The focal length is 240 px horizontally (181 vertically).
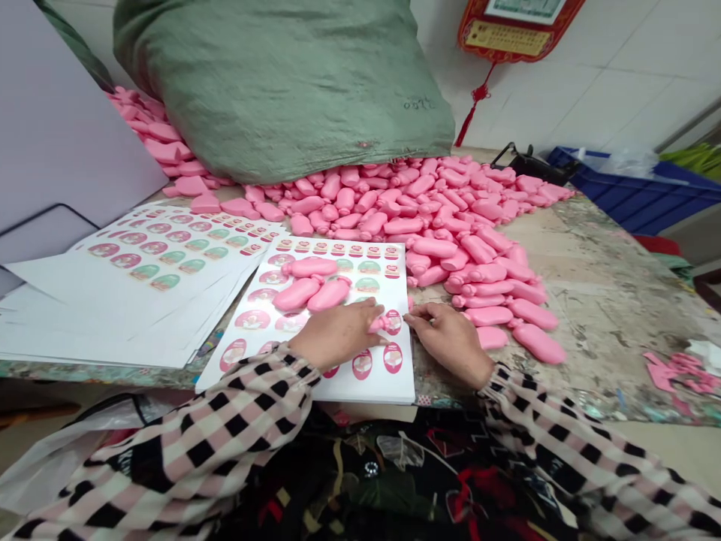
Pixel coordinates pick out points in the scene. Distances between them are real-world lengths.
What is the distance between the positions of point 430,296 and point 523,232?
0.372 meters

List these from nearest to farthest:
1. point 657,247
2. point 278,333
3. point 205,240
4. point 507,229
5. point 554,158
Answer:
1. point 278,333
2. point 205,240
3. point 507,229
4. point 554,158
5. point 657,247

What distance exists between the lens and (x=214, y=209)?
1.719ft

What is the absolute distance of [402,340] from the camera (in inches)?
12.89

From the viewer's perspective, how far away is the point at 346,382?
28.6 cm

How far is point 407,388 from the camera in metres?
0.286

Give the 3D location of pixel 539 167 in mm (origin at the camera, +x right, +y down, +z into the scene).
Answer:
(552, -423, 704)

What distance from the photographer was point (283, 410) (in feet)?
0.616

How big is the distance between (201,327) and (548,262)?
0.664 meters

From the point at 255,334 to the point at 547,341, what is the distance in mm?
417

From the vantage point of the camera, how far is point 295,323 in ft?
1.103

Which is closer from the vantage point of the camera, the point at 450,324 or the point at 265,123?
the point at 450,324

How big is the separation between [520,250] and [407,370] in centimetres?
37.8

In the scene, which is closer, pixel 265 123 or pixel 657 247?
pixel 265 123

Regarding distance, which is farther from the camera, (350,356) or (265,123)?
(265,123)

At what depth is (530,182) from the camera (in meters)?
0.655

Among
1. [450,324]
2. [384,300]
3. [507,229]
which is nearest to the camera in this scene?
[450,324]

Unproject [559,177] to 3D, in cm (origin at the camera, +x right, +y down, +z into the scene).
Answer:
(63.9, -39.4, 72.8)

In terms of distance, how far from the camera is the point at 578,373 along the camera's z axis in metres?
0.332

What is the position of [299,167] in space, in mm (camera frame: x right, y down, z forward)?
(-128, -289, 500)

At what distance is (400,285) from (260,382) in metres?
0.265

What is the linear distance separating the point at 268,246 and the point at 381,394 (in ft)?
1.186

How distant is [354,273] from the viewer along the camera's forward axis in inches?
16.01
